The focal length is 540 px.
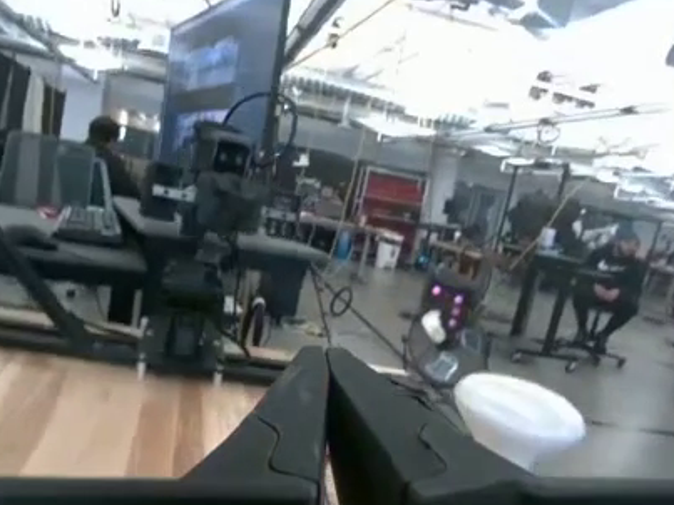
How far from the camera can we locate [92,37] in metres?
4.687

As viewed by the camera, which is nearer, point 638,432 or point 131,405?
point 131,405

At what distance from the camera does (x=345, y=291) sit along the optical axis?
4746 millimetres

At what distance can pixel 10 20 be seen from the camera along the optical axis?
4.530 m

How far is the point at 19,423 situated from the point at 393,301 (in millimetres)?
4235

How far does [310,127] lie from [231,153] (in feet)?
14.626

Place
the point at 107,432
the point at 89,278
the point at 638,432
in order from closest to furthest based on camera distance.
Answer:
the point at 107,432 < the point at 89,278 < the point at 638,432

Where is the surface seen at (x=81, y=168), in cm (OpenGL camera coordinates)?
(-134.4, 44.6, -273.2)

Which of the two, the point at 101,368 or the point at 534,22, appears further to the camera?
the point at 534,22

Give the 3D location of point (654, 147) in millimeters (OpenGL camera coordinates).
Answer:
(2715, 894, -5039)

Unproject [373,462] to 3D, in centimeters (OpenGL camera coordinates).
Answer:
(0.5, -2.8, -7.2)

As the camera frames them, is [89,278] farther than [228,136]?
Yes

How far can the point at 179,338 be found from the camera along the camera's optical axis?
73.8 centimetres

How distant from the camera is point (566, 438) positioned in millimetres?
393

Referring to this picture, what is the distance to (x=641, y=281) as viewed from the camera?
16.349 ft

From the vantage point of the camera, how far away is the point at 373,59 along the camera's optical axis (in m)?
4.951

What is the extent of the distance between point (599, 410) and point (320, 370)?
4321mm

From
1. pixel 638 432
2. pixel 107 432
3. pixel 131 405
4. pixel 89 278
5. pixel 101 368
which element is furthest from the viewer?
pixel 638 432

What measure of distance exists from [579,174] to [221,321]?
4.935 m

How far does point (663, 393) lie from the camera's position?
471.8 cm

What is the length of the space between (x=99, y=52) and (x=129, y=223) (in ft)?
13.782

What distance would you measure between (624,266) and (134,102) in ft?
14.946

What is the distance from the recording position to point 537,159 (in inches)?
199.99
